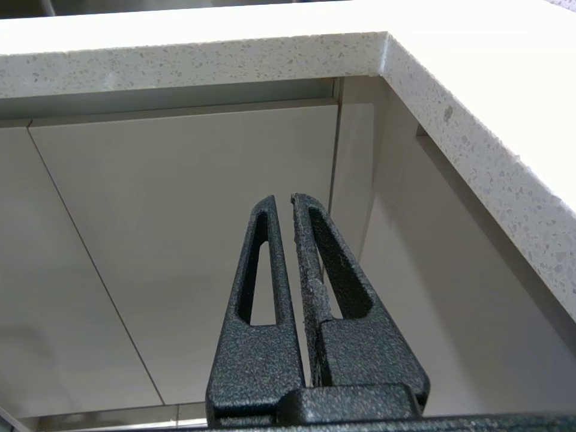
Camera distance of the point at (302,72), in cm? I'd estimate 35.2cm.
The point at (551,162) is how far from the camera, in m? Somewhere near 0.192m.
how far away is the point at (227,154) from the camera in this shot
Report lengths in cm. I'd say 41.7cm.
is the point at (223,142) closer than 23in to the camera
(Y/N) Y
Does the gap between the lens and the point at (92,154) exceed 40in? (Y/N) N
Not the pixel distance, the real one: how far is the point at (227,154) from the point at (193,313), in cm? It's about 30.8cm.
